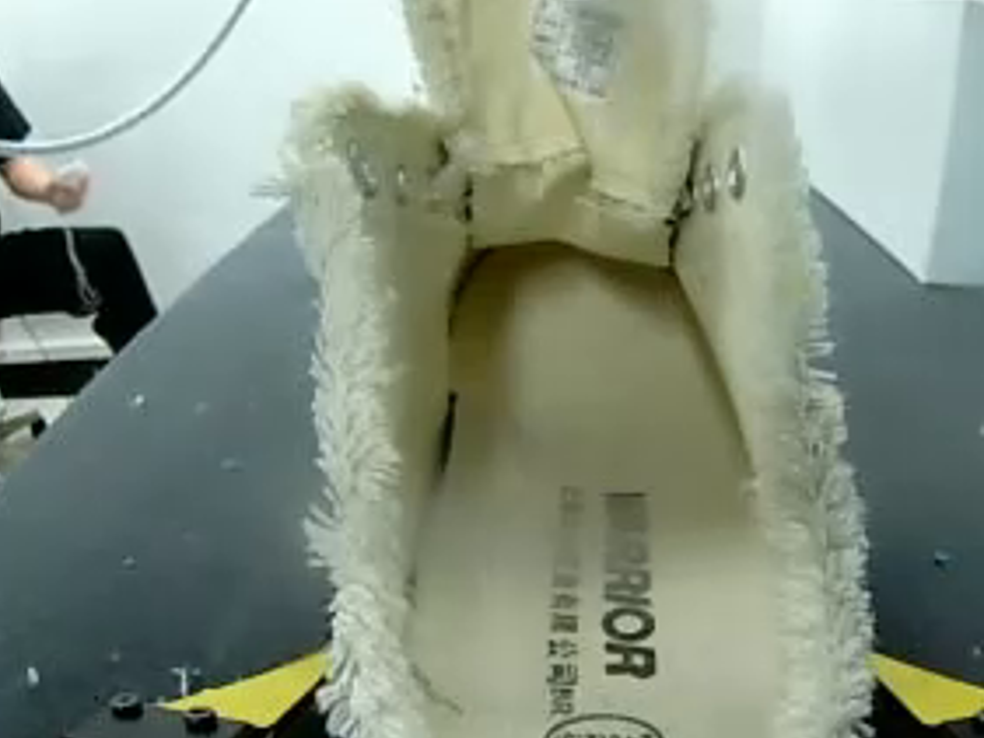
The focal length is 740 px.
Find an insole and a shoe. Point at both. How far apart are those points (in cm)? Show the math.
Insole: pixel (593, 617), depth ≈ 12.0 cm
Shoe: pixel (586, 529), depth ≈ 13.6 cm
Offset in the image plane ≈ 1.2 cm
Depth offset = 13.6 − 12.0 = 1.6 cm
Total distance = √(offset in the image plane² + depth offset²) = √(1.2² + 1.6²) = 2.0 cm
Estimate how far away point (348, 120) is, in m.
0.117
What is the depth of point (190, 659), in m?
0.132
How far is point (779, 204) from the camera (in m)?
0.108
